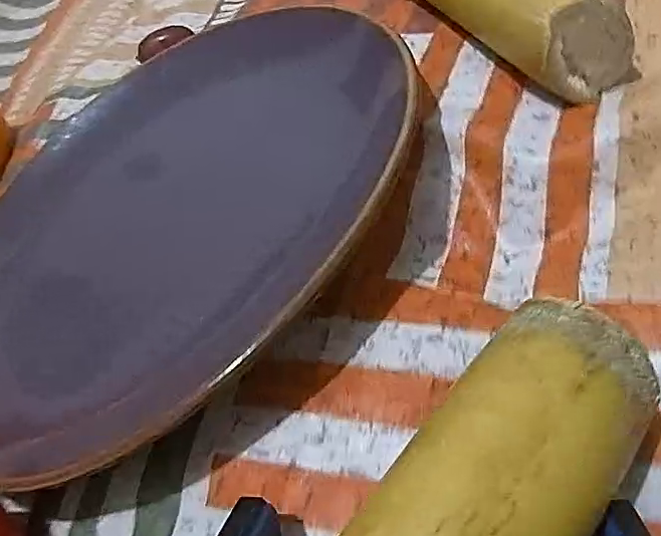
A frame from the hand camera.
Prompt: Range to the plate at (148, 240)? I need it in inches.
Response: ~7.7in.

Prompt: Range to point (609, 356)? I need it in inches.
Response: ~3.7in.

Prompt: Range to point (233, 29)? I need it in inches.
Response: ~9.5in.

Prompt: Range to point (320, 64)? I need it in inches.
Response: ~7.8in.

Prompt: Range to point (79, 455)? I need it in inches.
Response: ~5.1in.

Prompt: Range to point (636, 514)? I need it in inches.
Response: ~3.6in.

